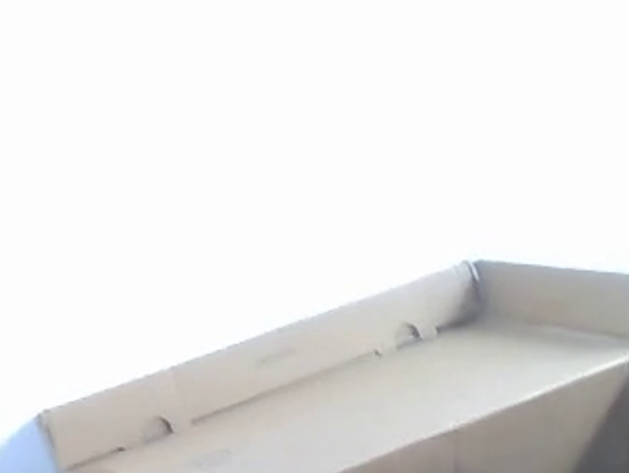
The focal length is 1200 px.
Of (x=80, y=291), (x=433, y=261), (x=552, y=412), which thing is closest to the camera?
(x=552, y=412)

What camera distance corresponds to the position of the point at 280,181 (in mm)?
764

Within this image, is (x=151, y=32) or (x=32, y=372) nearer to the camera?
(x=151, y=32)

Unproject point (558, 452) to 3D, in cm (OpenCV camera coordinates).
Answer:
(14.1, 12.5, 68.4)

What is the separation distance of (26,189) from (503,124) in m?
0.316

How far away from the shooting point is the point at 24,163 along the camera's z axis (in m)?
0.689

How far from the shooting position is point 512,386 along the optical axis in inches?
26.82

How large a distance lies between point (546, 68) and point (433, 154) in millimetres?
95

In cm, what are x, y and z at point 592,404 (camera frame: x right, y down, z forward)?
(15.9, 9.6, 67.6)

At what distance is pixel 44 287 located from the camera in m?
0.734

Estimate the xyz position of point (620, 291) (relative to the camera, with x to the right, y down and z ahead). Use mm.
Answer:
(180, 32, 701)

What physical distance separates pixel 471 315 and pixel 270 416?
18.8cm

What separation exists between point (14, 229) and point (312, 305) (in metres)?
0.213

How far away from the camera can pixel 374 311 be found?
84.3cm

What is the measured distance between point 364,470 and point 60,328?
23.2cm

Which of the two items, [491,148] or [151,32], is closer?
[151,32]

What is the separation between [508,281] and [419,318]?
0.230 feet

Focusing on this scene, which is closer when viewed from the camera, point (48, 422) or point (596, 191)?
point (48, 422)

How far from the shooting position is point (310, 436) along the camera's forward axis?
688 millimetres

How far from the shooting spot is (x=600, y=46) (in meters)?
0.815

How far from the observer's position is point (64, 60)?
667mm

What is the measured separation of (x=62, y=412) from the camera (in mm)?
782

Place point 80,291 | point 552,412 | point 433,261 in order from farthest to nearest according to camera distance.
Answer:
point 433,261 > point 80,291 > point 552,412
